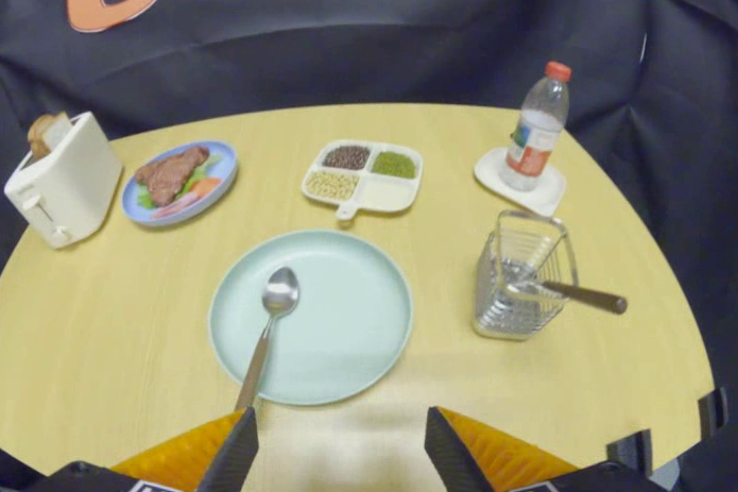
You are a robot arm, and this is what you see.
the pale green plate width across (inches) ... 8.1
lens-to-white divided dish distance (inches) ... 18.6
farther from camera (the fork vs the metal spoon) ... metal spoon
